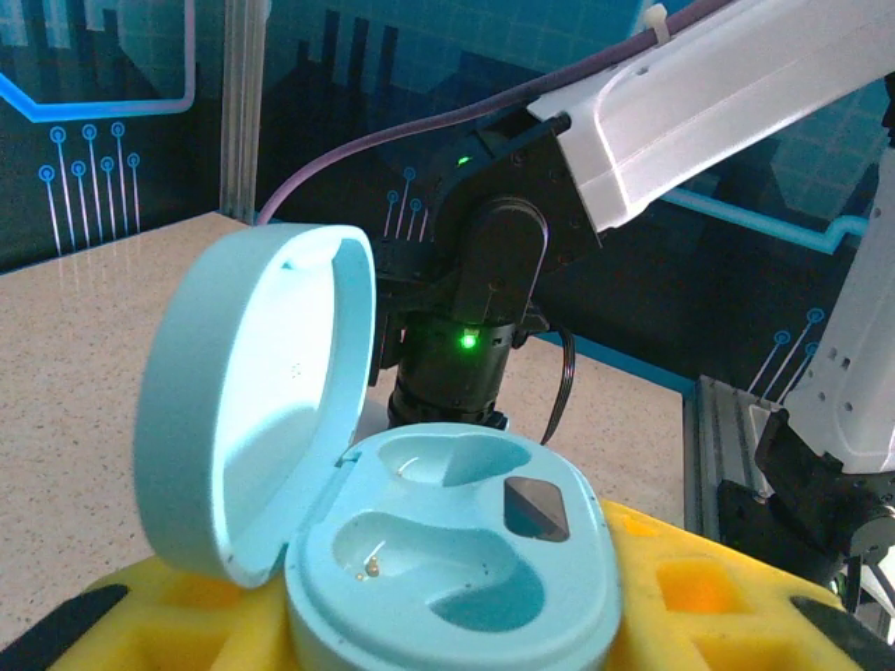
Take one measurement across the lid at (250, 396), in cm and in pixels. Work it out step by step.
Physical size ≈ 3.9 cm
Endpoints: (198, 570), (303, 226)
Size in pixels = √((303 − 198)² + (570 − 226)²) = 360 px
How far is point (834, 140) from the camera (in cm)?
56.4
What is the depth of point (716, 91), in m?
0.21
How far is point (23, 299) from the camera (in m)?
0.53
